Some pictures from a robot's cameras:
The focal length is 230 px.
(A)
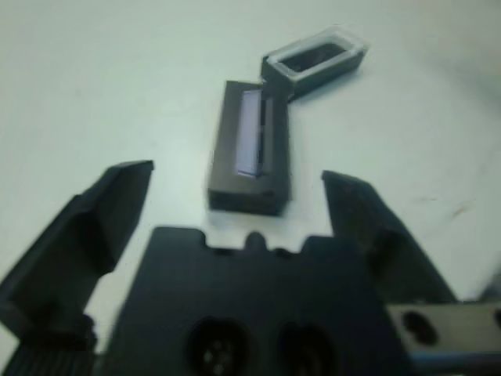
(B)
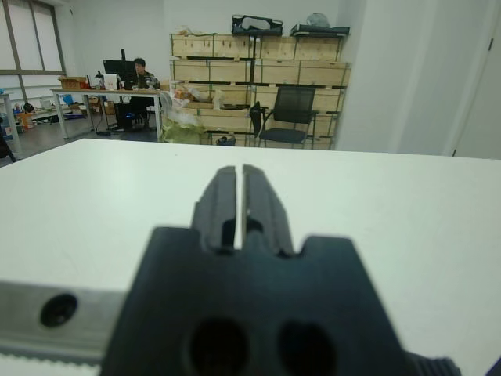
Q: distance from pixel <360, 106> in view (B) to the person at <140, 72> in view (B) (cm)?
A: around 323.1 cm
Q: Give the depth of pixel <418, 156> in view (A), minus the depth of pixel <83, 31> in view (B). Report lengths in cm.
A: -390.4 cm
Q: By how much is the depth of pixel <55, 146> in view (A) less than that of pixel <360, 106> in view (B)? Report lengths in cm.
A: 251.0 cm
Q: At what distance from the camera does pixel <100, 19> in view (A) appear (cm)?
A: around 28.3 cm
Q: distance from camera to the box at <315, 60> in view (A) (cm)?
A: around 22.2 cm
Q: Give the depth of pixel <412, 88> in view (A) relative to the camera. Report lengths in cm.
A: around 23.0 cm
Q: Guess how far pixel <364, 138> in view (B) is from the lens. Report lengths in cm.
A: around 281.1 cm
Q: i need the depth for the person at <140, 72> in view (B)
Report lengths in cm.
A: around 365.7 cm
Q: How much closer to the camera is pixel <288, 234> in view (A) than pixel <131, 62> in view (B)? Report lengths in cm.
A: 338.2 cm
